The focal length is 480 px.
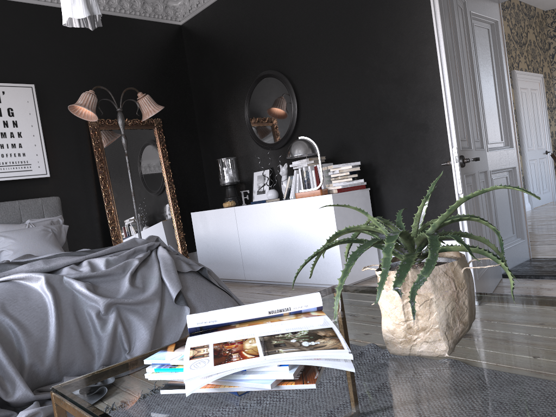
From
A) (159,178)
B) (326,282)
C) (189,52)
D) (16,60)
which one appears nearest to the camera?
(326,282)

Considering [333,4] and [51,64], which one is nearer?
[333,4]

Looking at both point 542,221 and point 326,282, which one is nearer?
point 326,282

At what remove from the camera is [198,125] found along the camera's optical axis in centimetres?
687

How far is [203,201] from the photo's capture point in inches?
271

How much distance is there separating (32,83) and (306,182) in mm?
3292

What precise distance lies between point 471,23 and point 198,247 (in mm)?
3905

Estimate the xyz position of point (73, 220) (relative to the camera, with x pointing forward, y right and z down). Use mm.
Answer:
(5670, -2408, 24)

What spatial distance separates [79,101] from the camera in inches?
200

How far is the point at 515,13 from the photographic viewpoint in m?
8.94

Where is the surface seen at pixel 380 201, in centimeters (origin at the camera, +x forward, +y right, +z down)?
(475, 101, -17)

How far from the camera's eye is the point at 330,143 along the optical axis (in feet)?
16.8

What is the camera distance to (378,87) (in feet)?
15.1

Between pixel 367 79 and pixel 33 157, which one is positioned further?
pixel 33 157

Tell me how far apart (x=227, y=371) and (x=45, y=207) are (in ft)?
16.7

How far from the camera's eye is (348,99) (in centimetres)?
486

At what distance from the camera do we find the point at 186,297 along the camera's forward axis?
3.34 meters

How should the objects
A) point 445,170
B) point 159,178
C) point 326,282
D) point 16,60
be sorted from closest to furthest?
point 445,170 → point 326,282 → point 16,60 → point 159,178

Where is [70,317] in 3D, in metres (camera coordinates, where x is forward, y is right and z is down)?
(2.89, -1.25, 0.60)

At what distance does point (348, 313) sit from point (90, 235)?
4983 millimetres

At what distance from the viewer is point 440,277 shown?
998 millimetres

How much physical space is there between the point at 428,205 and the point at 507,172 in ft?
2.50

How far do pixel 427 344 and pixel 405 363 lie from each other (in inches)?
2.4
